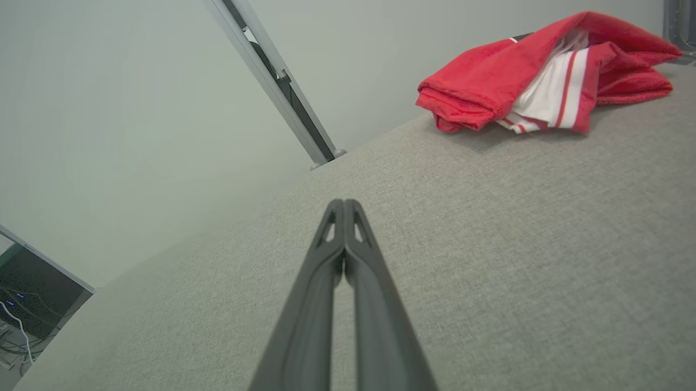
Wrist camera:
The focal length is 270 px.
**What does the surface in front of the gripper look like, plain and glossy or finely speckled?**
finely speckled

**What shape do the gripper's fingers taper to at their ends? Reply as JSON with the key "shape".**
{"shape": "pointed"}

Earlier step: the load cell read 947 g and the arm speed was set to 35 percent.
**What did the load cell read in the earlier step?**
947 g

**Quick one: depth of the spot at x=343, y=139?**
79.0 cm

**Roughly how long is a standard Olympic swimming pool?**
50 metres

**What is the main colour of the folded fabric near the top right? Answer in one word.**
Red

